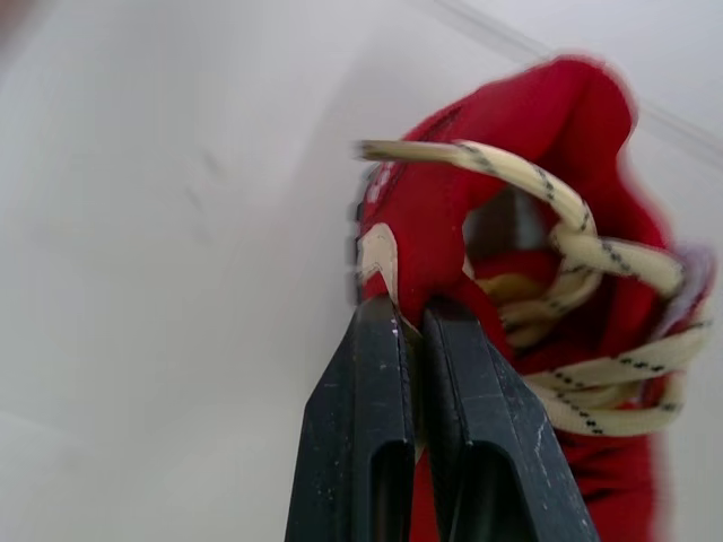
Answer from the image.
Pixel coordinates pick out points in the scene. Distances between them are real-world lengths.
The spot at (292, 160) from the spot at (565, 122), distance?
Answer: The spot at (292, 160) and the spot at (565, 122) are 6.8 cm apart.
Distance to the spot at (209, 186) exceeds distance to the spot at (565, 122) by how much?
Answer: The range offset of the spot at (209, 186) beyond the spot at (565, 122) is 2.8 cm.
Which is the more distant of the spot at (292, 160) and the spot at (630, 344)?
Answer: Of the spot at (292, 160) and the spot at (630, 344), the one sitting further away is the spot at (292, 160).
